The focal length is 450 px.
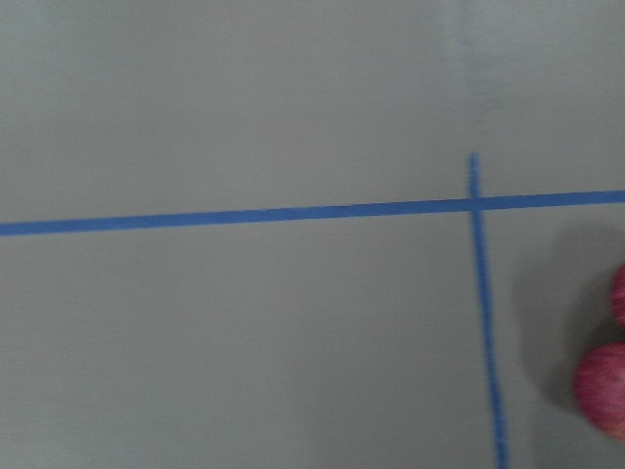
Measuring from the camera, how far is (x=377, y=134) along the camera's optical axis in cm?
35.5

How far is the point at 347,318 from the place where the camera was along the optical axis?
1.146ft

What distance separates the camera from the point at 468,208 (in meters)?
0.351

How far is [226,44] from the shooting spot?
358mm

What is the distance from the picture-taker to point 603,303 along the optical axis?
13.56 inches

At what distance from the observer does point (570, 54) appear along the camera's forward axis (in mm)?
358

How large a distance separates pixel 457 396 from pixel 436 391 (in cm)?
1.7

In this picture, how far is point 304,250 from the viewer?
35.1cm

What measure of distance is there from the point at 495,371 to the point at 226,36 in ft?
1.091

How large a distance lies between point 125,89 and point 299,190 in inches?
6.23

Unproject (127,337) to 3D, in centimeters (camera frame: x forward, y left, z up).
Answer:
(34.9, 14.3, -7.7)

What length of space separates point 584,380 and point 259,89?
12.92 inches

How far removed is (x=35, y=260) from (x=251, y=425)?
21.0 centimetres

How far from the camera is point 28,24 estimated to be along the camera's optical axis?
14.15 inches

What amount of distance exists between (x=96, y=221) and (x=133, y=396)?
138mm

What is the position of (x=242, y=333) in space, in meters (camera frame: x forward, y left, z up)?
(0.349, 0.054, -0.074)

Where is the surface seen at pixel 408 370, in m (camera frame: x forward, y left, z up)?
(0.348, -0.073, -0.102)

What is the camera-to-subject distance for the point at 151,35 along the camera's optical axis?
359 millimetres
